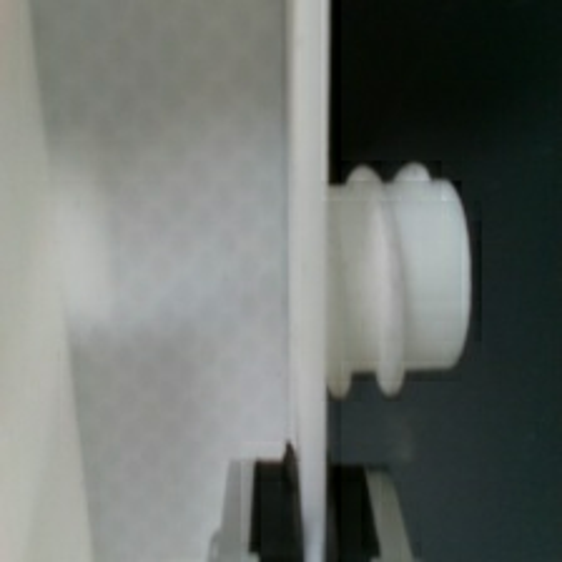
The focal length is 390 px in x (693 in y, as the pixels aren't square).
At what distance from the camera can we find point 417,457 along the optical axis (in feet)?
0.397

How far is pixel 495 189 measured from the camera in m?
0.107

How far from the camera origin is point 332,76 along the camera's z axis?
0.100 m

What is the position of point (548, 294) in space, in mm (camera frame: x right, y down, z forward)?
(75, 3, 114)

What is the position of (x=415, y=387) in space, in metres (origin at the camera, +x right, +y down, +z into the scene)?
(0.038, 0.018, 0.117)

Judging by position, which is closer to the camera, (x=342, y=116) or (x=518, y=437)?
(x=342, y=116)

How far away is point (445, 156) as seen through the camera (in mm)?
105

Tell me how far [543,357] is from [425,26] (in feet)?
0.218

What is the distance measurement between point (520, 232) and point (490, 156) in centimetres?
1.6

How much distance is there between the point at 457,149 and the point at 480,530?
7.1 cm

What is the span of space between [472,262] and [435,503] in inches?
1.75

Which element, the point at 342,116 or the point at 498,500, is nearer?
the point at 342,116

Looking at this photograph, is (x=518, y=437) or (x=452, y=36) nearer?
(x=452, y=36)

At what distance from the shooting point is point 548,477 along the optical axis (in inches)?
4.93

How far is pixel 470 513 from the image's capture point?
126mm

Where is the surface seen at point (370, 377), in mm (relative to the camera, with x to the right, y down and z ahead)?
(25, 17, 115)

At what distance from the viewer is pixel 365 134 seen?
0.103 metres

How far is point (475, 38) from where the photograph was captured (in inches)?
3.93

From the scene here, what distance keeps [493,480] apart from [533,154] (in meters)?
0.057

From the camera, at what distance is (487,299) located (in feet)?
0.371
